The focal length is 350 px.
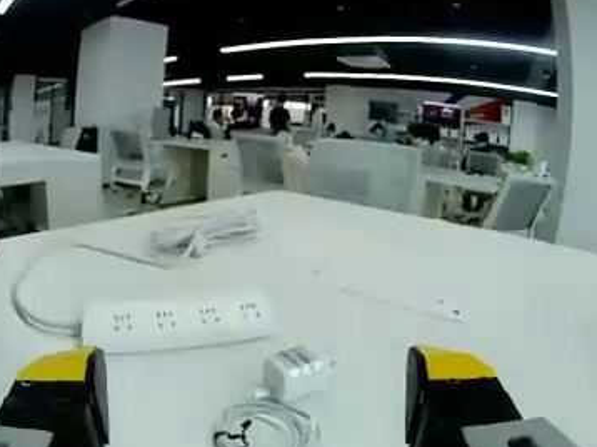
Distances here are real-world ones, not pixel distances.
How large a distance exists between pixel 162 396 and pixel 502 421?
10.65 inches

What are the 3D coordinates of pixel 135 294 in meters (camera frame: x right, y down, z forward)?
(-0.211, 0.096, 0.422)

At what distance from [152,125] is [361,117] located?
2.780 meters

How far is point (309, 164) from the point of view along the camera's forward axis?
4.554 ft

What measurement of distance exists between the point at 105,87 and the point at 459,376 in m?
4.819

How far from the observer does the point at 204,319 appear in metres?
0.344

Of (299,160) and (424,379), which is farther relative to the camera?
(299,160)

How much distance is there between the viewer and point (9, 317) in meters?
0.299

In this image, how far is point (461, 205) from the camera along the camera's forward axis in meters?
4.352

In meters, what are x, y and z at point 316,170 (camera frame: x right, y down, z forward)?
(0.070, -0.205, 1.374)

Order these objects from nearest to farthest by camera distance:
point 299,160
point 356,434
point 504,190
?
1. point 356,434
2. point 504,190
3. point 299,160

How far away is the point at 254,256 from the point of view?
0.613 meters

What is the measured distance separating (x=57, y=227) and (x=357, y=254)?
2.030 meters

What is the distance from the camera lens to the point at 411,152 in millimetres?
1155

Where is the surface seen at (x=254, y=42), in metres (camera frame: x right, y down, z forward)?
(-0.592, -2.634, 4.623)

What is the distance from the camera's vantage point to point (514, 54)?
388.2 cm

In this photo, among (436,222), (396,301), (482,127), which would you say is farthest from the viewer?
(482,127)

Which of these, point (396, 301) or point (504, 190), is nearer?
point (396, 301)

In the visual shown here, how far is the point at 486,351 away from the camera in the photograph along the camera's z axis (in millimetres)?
354

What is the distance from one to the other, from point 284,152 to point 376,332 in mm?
1738

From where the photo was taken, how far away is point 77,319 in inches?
13.19

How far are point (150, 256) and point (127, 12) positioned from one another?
4989 millimetres
